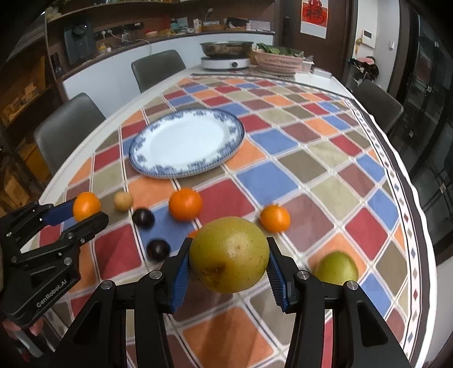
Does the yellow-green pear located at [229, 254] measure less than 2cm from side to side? no
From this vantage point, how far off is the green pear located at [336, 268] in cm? Around 12.4cm.
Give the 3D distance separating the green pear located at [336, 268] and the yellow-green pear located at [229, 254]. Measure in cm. I'd say 11.2cm.
